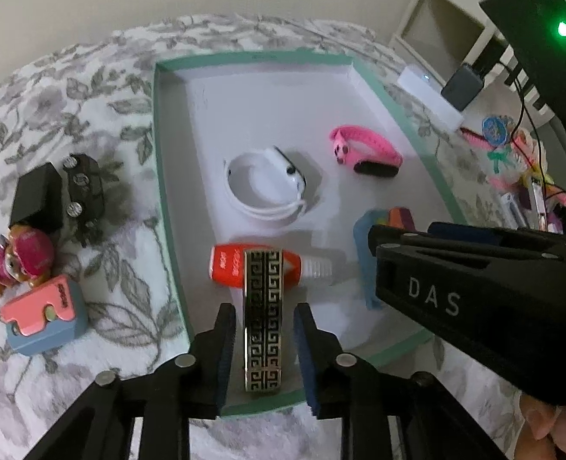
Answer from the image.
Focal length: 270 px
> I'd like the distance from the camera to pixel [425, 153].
8.7 inches.
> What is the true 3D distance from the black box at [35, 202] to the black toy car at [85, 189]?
1.8 inches.
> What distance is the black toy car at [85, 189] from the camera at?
5.4 inches.
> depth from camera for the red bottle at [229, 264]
5.6 inches.
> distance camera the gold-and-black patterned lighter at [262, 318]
5.1 inches.
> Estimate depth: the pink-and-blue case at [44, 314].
4.2 inches.
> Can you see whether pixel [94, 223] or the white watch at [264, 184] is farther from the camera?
The white watch at [264, 184].
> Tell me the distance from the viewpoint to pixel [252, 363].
4.9 inches.
